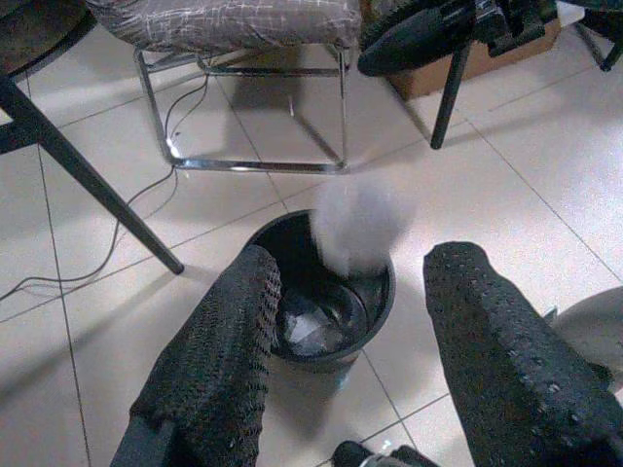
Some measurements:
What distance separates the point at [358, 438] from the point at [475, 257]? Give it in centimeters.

Around 72.0 cm.

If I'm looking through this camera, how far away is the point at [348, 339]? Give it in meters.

I'd estimate 0.782 m.

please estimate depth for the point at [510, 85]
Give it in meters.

Somewhere near 1.070 m.

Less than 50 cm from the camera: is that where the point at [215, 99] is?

No

